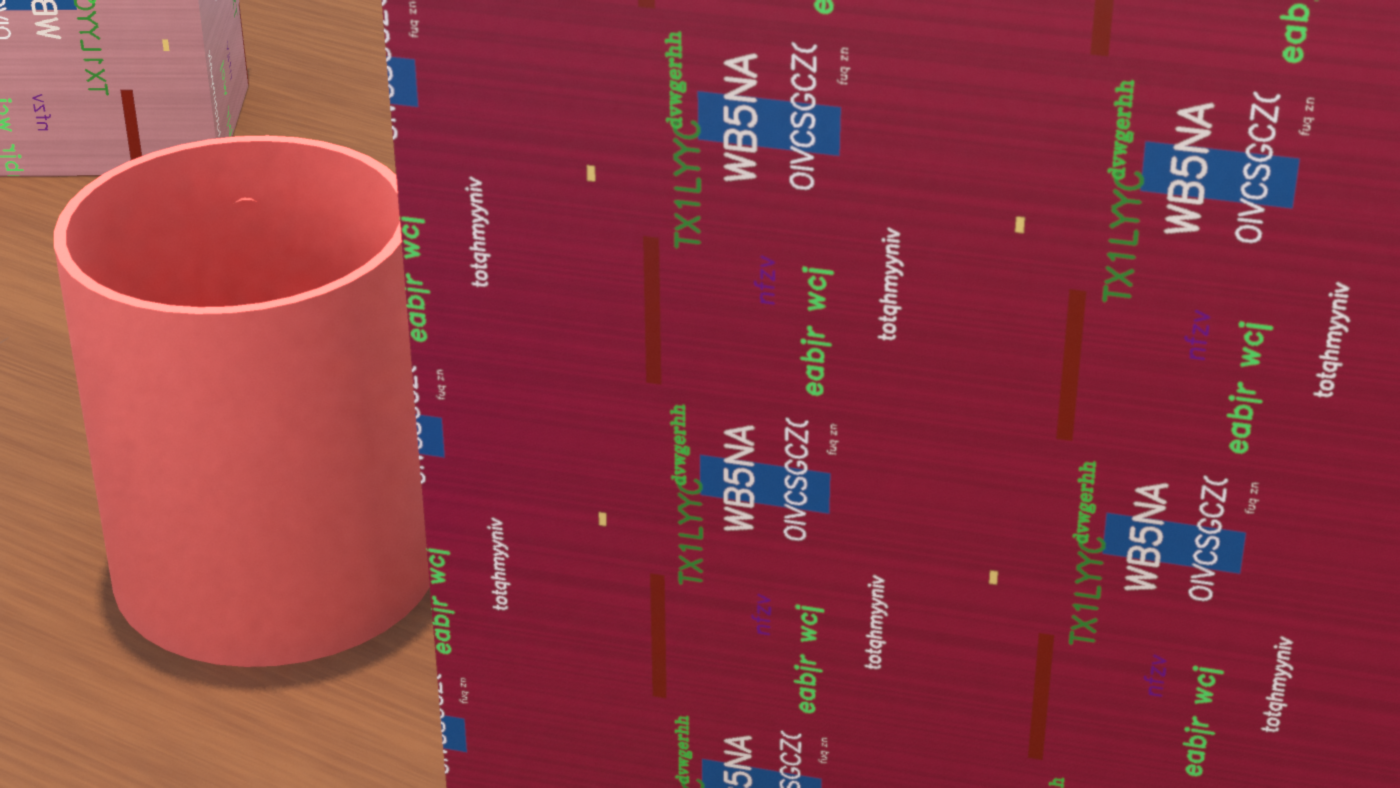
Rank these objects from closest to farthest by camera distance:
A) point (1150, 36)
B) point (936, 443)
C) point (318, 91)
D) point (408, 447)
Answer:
point (1150, 36), point (936, 443), point (408, 447), point (318, 91)

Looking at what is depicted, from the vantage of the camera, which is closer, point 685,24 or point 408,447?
point 685,24

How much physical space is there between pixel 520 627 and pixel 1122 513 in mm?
132

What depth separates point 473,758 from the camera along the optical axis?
0.559m

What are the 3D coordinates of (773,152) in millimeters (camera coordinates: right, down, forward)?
(13, -43, 456)

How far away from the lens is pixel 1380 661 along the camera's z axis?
484 millimetres

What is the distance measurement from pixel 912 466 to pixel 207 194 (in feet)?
0.934

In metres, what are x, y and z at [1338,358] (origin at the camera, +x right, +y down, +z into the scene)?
(0.113, -0.006, 0.450)

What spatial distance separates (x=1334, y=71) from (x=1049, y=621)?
13.0 cm

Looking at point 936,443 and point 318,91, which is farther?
point 318,91

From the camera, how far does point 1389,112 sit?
422 millimetres

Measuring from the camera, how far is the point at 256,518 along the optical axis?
2.146ft

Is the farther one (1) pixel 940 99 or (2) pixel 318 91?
(2) pixel 318 91

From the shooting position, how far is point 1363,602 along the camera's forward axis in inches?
18.79

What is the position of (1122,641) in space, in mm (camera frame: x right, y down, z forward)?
(83, 48, 497)

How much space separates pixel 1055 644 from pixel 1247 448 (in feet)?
0.201

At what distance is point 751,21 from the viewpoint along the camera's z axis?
1.452 feet

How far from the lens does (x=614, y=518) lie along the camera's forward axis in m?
0.511

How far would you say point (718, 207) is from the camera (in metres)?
0.465

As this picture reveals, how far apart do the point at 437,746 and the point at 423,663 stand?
34mm

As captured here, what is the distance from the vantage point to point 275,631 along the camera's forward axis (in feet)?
2.216

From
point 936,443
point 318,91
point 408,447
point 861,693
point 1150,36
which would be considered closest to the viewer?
point 1150,36

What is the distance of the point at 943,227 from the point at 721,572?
3.76 inches
